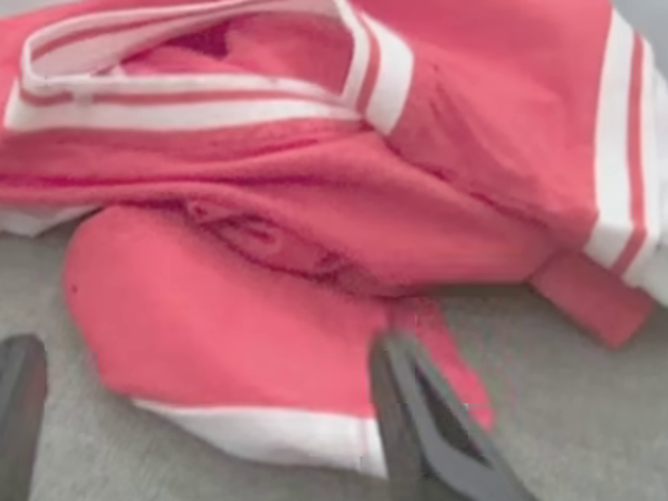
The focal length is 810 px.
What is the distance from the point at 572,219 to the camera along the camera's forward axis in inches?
8.89

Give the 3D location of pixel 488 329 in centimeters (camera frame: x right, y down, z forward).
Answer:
(4.7, 2.5, 25.8)

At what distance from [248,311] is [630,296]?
0.114 m

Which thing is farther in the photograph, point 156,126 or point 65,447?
point 156,126

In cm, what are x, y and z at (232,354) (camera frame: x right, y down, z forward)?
(-2.5, 2.6, 19.6)

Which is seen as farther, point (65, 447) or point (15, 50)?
point (15, 50)

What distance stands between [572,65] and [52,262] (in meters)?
0.172

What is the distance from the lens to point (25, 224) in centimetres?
24.5

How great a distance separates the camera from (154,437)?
0.197 m

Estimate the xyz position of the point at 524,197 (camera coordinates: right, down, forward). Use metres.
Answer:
(0.050, -0.014, 0.229)

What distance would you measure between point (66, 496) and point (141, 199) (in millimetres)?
89

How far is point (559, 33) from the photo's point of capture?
0.887 ft

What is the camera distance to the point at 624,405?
241mm

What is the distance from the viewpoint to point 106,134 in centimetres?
22.9

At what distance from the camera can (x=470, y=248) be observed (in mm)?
236

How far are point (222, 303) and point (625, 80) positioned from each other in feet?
0.463

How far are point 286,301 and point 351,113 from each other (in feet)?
0.196

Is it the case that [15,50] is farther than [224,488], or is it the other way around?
[15,50]

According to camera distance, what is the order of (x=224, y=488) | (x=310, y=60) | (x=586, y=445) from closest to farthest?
(x=224, y=488), (x=586, y=445), (x=310, y=60)

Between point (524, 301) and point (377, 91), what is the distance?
0.087 meters

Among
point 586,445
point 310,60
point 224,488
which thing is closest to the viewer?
point 224,488

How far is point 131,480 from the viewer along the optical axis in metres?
0.187

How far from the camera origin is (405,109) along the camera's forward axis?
0.772ft
